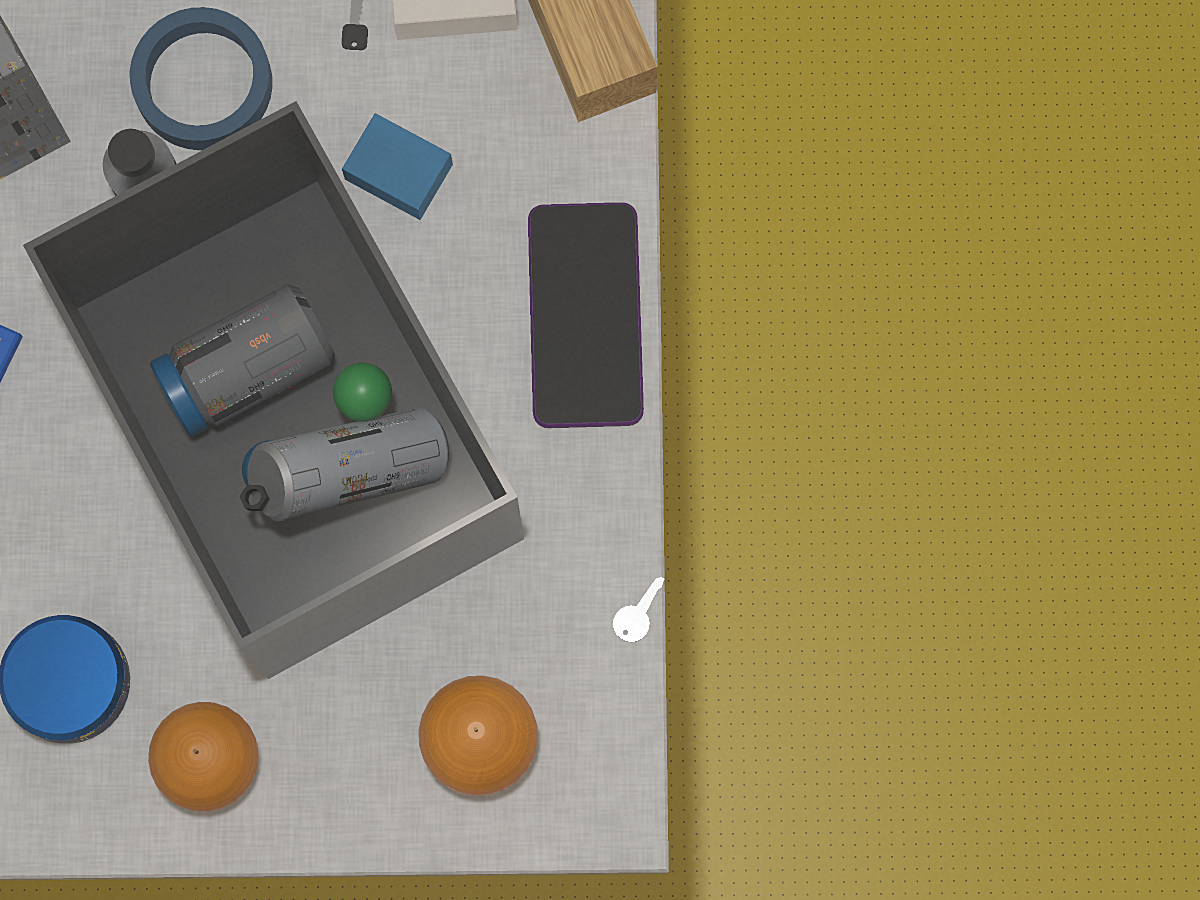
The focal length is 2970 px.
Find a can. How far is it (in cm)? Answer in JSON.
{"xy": [349, 463], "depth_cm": 197.2}
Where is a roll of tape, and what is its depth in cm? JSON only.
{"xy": [179, 30], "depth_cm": 210.7}
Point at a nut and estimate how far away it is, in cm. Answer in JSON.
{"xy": [247, 494], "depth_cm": 196.2}
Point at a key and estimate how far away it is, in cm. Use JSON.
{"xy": [636, 616], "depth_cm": 204.1}
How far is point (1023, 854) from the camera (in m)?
2.825
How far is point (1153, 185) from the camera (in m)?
2.948
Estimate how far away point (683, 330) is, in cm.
292.1
